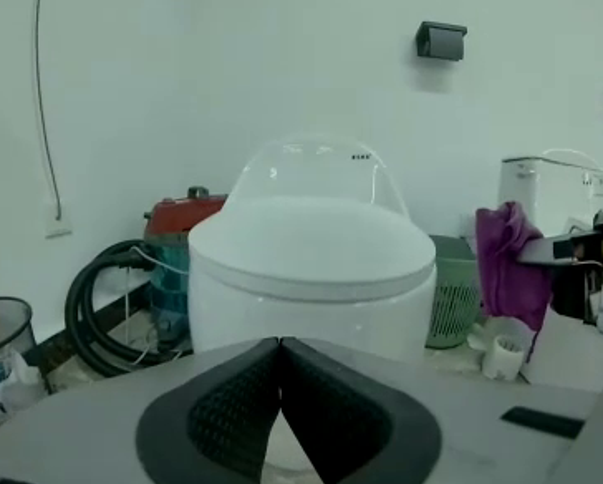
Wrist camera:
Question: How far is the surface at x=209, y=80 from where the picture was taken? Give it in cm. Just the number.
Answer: 92.9

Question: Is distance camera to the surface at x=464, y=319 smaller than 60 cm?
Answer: nope

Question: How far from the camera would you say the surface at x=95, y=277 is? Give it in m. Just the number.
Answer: 0.616

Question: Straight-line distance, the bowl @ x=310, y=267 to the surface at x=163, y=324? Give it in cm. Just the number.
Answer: 66.0

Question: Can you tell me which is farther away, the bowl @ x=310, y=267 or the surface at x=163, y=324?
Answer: surface at x=163, y=324

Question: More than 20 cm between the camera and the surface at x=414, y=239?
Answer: yep

